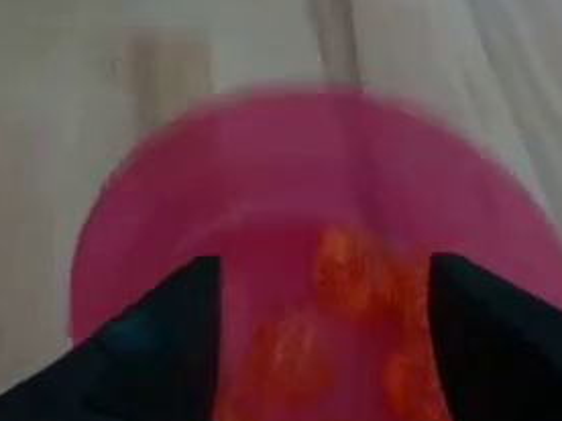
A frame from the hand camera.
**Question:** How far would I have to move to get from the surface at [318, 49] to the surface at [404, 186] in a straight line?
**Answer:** around 95 mm

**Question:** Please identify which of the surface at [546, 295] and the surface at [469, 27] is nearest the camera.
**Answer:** the surface at [546, 295]

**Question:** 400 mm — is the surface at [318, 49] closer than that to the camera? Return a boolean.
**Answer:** true

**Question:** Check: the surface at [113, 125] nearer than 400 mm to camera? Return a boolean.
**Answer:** true

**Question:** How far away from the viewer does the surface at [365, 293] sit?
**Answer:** around 193 mm

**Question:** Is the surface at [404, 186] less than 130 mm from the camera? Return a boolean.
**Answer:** false

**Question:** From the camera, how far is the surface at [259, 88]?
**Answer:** around 249 mm

